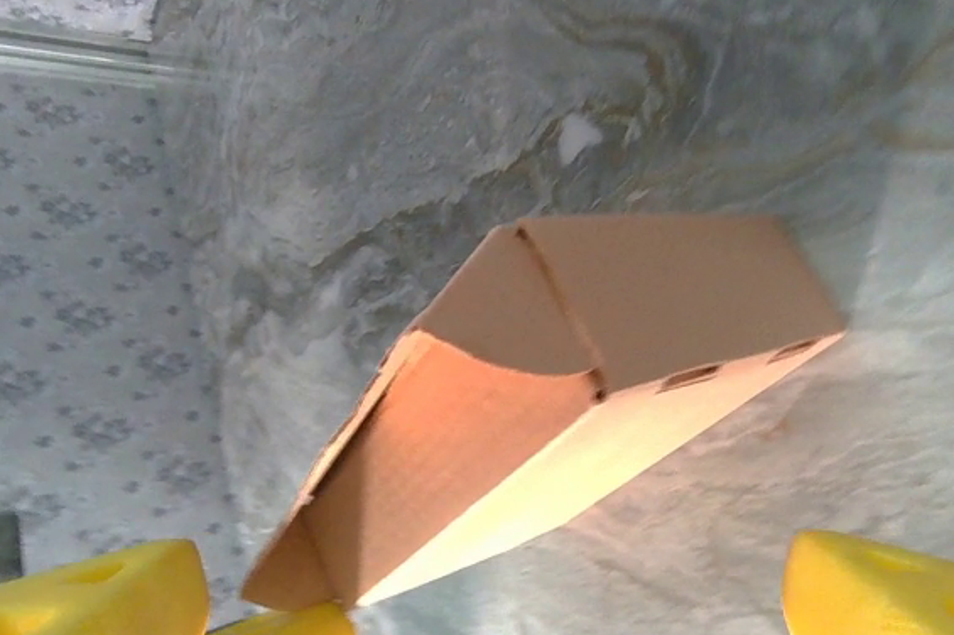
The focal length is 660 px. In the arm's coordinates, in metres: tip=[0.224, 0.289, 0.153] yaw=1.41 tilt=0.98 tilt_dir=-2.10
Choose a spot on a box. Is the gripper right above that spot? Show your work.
Box: pixel (590, 340)
Where the gripper would land: (910, 406)
Gap right in the image ≈ -0.017 m
Gap up in the image ≈ 0.027 m
Image right, in the arm's axes = (cos(yaw), sin(yaw)) = (cos(1.41), sin(1.41)) = (0.160, 0.987)
Image up, in the arm's axes = (-sin(yaw), cos(yaw)) = (-0.987, 0.160)
Move = gap right × image right + gap up × image up = -0.017 × (0.160, 0.987) + 0.027 × (-0.987, 0.160) = (-0.029, -0.012) m
Target = tip + move = (0.224, 0.289) + (-0.029, -0.012) = (0.195, 0.277) m
Length of the move = √((-0.029)² + (-0.012)²) = 0.031 m
Lined up (within 0.02 m)? 0.031 ≥ 0.02, so no
